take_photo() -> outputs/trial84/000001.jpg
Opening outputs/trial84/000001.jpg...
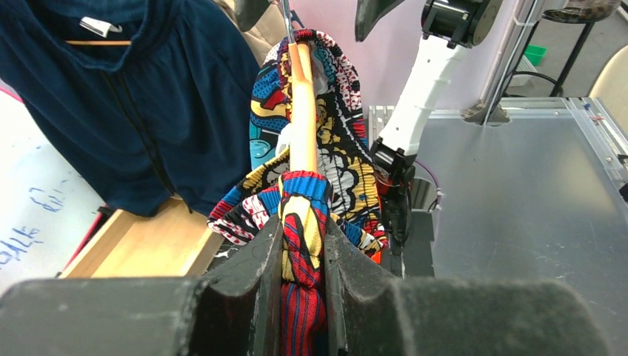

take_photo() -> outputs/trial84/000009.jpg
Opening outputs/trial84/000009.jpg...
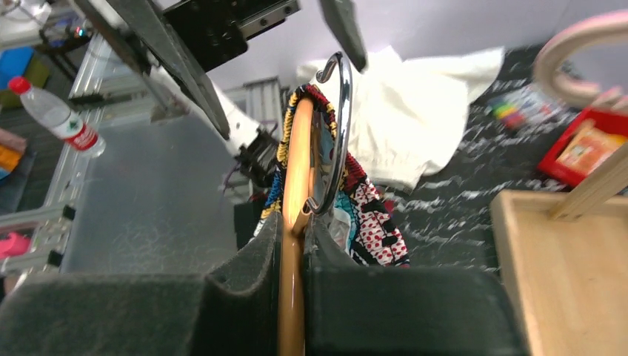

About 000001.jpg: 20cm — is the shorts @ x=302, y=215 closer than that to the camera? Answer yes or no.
yes
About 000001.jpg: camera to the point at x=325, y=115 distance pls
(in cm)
23.4
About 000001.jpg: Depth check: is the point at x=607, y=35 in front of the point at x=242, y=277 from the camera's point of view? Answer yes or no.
no
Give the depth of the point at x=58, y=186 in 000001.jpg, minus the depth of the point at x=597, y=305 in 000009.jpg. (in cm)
16.0
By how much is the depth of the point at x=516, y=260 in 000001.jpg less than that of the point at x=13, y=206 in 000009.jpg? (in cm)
106.4
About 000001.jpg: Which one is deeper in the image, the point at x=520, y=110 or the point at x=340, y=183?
point at x=520, y=110
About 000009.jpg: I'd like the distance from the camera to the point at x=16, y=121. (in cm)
205.5
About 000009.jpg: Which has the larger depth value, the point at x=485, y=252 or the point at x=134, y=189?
point at x=134, y=189
